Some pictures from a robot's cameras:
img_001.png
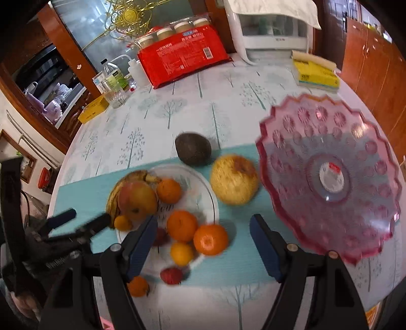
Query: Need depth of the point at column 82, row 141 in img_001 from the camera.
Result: 485 millimetres
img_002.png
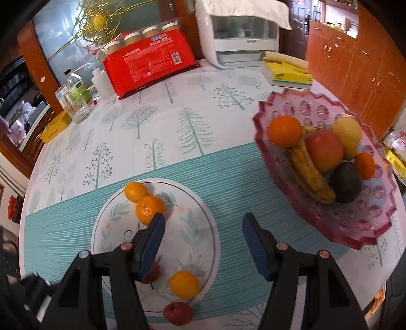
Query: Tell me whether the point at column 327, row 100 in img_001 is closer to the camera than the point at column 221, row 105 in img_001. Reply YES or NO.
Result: YES
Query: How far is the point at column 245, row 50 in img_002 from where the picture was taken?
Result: 361 millimetres
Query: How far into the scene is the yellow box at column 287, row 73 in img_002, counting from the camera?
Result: 303 millimetres
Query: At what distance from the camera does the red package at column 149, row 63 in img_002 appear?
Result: 364 millimetres
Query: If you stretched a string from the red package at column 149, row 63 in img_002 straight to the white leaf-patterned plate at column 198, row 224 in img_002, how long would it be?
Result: 463 millimetres
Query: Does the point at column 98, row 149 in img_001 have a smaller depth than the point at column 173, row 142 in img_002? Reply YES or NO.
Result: NO
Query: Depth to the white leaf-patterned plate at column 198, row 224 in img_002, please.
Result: 192 millimetres
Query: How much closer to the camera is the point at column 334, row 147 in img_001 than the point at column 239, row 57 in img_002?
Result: 184 millimetres
